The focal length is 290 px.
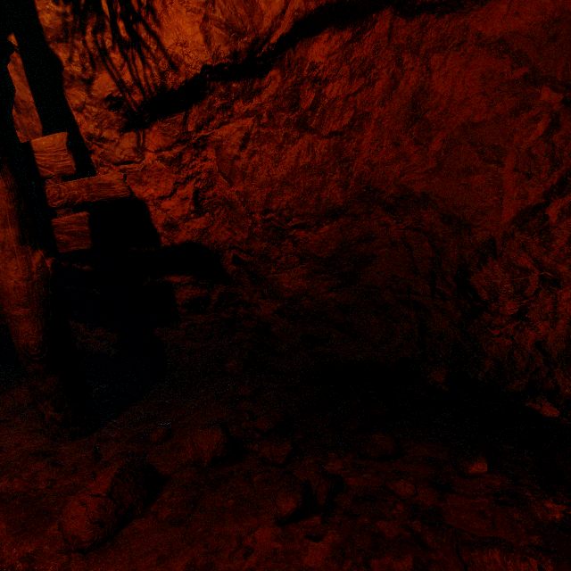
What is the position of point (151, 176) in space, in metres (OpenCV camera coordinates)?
(-1.05, -0.86, 2.24)

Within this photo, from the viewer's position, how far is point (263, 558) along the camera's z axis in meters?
1.14

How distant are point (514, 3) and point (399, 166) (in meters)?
0.96

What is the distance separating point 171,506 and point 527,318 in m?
2.47

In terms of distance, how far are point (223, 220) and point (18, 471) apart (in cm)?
209

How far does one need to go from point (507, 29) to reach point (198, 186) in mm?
2136

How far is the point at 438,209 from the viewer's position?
80.5 inches

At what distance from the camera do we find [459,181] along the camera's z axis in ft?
6.36

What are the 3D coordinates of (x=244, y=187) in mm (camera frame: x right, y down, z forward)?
(-308, -724, 2117)

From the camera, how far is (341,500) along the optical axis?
1.36m

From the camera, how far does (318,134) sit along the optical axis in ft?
6.16

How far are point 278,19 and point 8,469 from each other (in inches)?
124

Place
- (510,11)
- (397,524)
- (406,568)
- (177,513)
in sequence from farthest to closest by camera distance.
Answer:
(510,11) → (177,513) → (397,524) → (406,568)

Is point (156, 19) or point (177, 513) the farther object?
point (156, 19)

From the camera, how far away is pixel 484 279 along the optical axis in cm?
200

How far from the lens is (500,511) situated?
3.74ft

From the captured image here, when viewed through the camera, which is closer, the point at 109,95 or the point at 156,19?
the point at 156,19

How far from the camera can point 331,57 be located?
170cm

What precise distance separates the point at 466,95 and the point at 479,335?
1605mm

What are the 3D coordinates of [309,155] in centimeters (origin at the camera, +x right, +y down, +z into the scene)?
(16, -89, 195)

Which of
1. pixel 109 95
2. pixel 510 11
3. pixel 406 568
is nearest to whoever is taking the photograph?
pixel 406 568

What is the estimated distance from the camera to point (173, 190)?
2.22 metres
